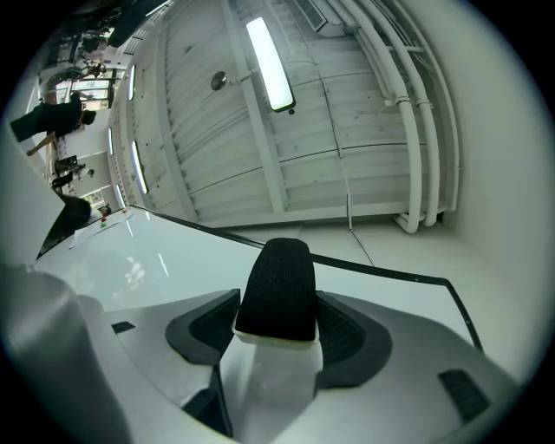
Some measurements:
What's the depth of the spot at pixel [349, 245] in this frame?

About 0.928 m.

Which is nearer to us in this shot, the spot at pixel [274, 209] or the spot at pixel [164, 221]?

The spot at pixel [164, 221].

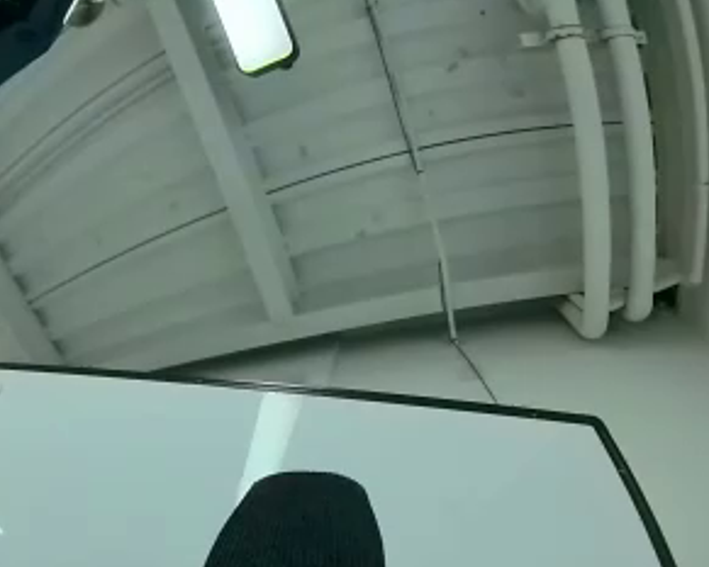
What's the depth of the spot at pixel [88, 246] in this frame?

About 1.716 m.

Which is nearer to us in this shot, the spot at pixel [369, 322] or the spot at pixel [607, 378]?

The spot at pixel [607, 378].

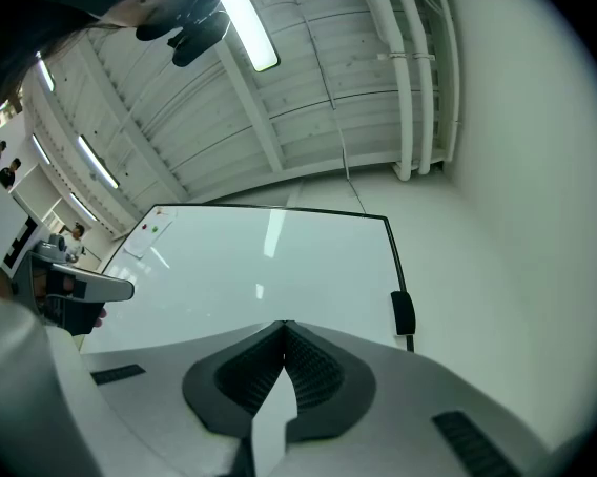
What's the depth of the spot at pixel [321, 188] in this frame?

About 1.553 m.

Which is nearer to us in this shot, the spot at pixel [179, 225] or the spot at pixel [315, 101]?

The spot at pixel [179, 225].

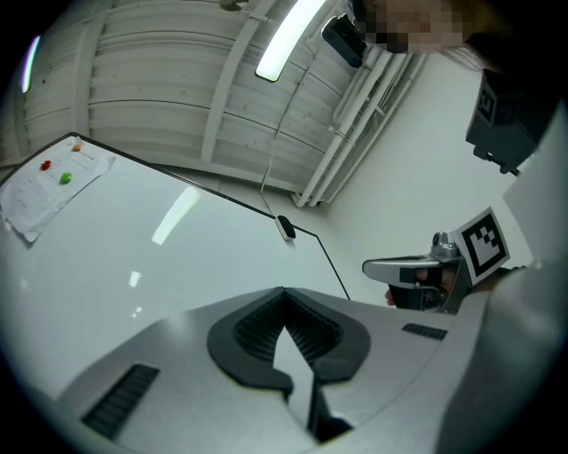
What's the depth of the spot at pixel [306, 214] in this frame?

About 1.792 m.

Which is nearer to us in this shot, the spot at pixel [237, 127] or the spot at pixel [233, 200]?

The spot at pixel [233, 200].

